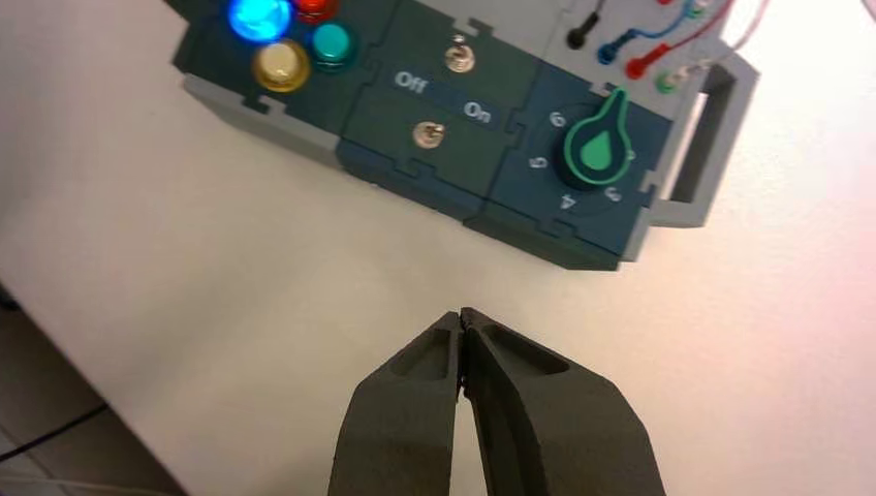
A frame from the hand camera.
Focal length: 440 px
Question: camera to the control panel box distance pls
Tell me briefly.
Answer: Close to 0.286 m.

